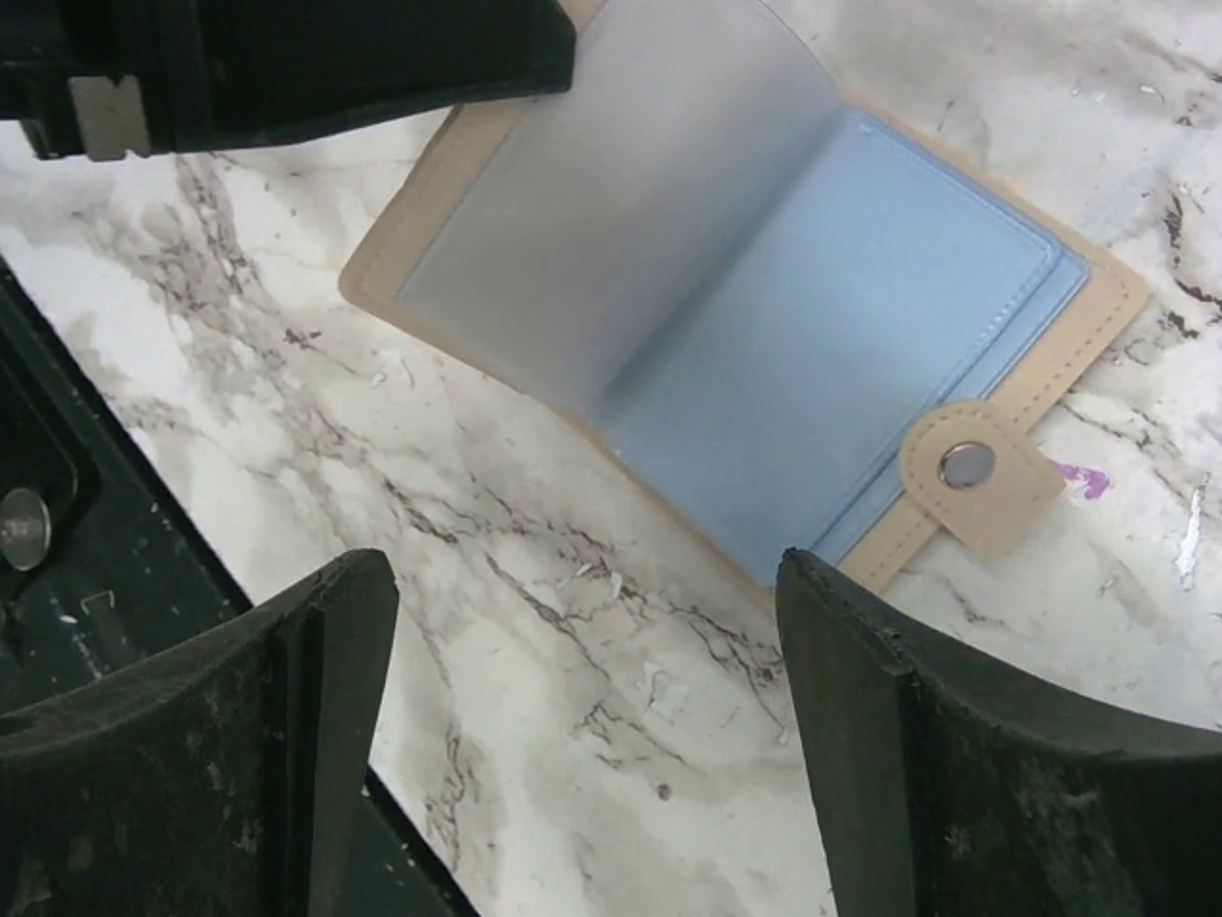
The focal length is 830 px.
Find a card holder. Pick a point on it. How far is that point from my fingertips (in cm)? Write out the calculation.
Where the fingertips would meet: at (580, 569), depth ≈ 14.9 cm
Card holder: at (674, 239), depth ≈ 19.0 cm
Ahead = object depth - fingertip depth = 19.0 - 14.9 = 4.1 cm
Right of the fingertips ≈ 2.0 cm
Down from the fingertips ≈ -7.0 cm
Total distance = √(ahead² + right² + down²) = √(4.1² + 2.0² + (-7.0)²) = 8.4 cm
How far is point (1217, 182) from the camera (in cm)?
16.4
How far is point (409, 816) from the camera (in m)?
0.243
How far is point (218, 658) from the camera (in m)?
0.094
